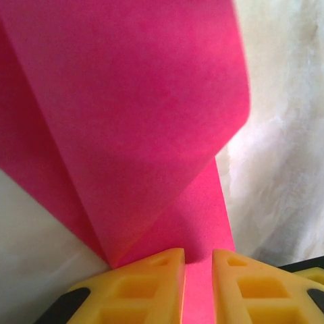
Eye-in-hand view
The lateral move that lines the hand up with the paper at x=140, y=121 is 0.015 meters to the left.
